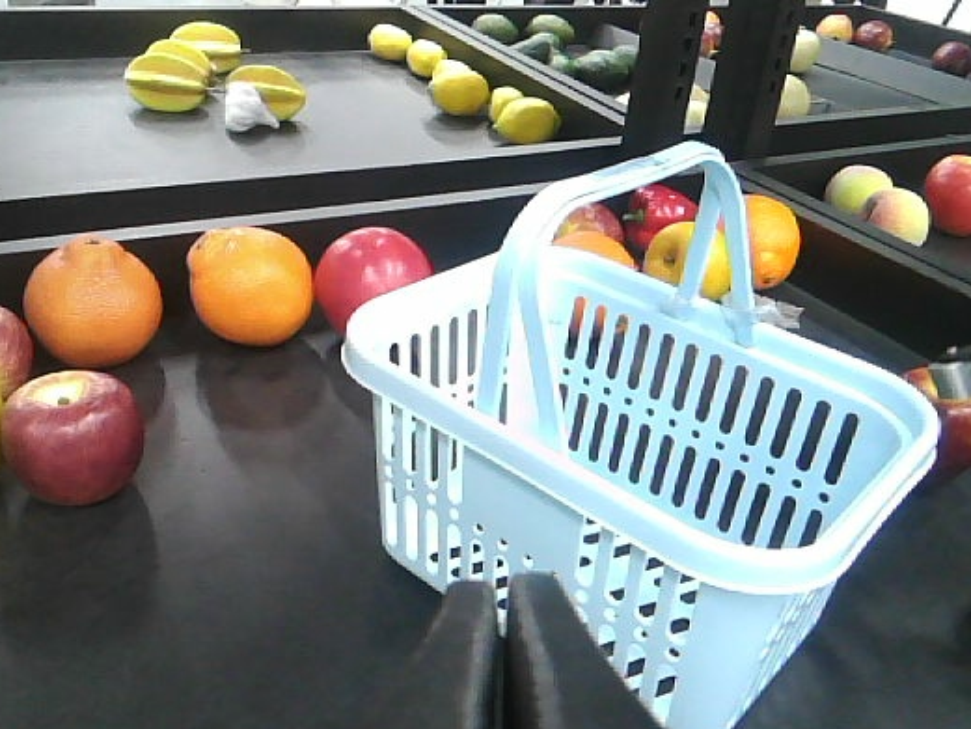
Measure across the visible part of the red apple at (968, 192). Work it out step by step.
Physical size: about 9.1 cm
Opposite edges: (968, 155), (968, 233)
Size in the image = 233 - 155 = 78 px
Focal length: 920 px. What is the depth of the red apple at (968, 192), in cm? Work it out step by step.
Depth = focal length * physical size / size in the image = 920 * 9.1 / 78 = 107.3 cm
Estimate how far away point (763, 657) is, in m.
0.399
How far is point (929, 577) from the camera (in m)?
0.587
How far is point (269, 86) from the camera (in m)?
1.179
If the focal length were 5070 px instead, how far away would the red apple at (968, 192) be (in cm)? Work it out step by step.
Depth = focal length * physical size / size in the image = 5070 * 9.1 / 78 = 591.5 cm
